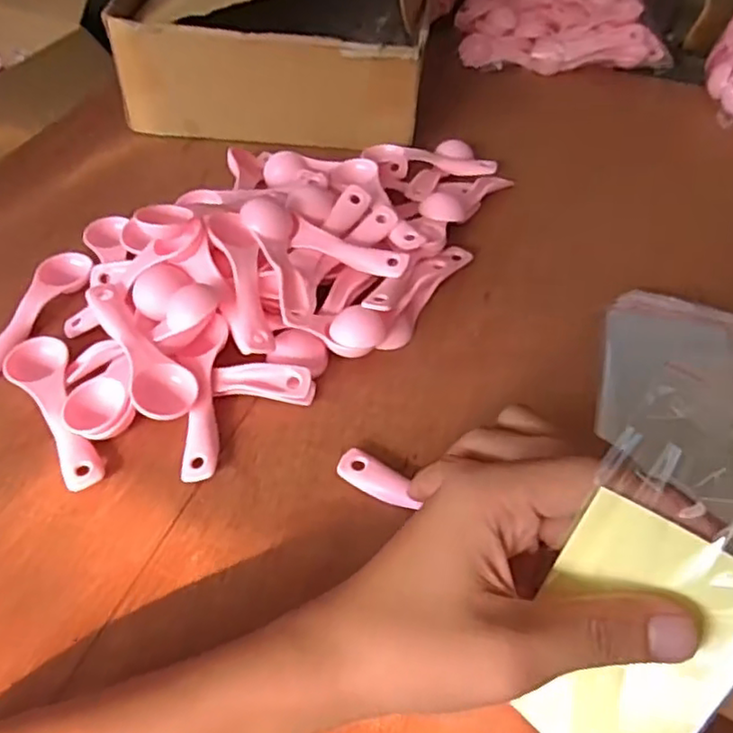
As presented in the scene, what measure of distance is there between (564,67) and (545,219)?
0.29 m

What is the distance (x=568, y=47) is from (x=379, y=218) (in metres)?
0.41

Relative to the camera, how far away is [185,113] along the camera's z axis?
2.005 feet

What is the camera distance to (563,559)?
22.8cm

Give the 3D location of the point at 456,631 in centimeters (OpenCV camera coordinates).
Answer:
(2.8, 8.2, 20.4)

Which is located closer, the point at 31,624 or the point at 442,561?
the point at 442,561

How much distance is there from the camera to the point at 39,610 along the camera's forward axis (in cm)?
32.1

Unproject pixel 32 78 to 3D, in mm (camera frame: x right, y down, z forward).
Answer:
(-899, -776, 1785)

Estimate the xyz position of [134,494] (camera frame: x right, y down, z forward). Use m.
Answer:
(-0.128, 0.071, 0.364)

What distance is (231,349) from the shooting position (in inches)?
16.38

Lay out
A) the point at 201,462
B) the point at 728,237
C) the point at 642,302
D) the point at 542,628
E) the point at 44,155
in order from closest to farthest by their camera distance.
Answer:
1. the point at 542,628
2. the point at 201,462
3. the point at 642,302
4. the point at 728,237
5. the point at 44,155

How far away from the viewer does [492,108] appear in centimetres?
67.2

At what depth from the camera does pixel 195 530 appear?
34.9 cm

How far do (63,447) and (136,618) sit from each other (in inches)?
4.40

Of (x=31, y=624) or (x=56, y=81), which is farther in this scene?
(x=56, y=81)

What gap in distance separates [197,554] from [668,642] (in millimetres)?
228

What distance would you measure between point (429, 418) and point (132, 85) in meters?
0.42

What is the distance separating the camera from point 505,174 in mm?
591

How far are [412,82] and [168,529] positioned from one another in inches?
16.54

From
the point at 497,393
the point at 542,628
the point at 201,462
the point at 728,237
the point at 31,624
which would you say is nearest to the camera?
the point at 542,628

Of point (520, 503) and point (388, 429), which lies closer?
point (520, 503)

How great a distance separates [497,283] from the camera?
48.8 cm

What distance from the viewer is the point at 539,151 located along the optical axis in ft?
2.01
